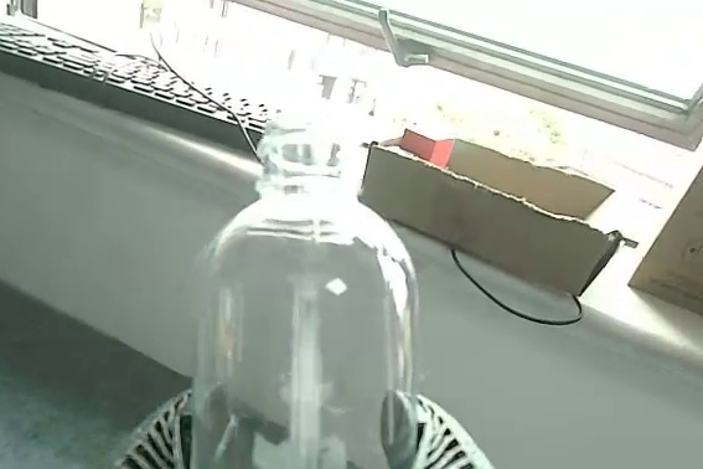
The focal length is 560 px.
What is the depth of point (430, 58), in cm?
92.5
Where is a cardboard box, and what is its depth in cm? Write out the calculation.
Pixel: (511, 211)
Endpoints: (365, 171), (617, 248)
Size in the image = sqrt((617 - 365)^2 + (248 - 171)^2) = 264 px
True size: about 19.0 cm
Distance from the camera = focal length * true size / size in the image = 560 * 19.0 / 264 = 40.3 cm
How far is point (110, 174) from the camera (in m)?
0.592
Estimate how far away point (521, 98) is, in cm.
90.7
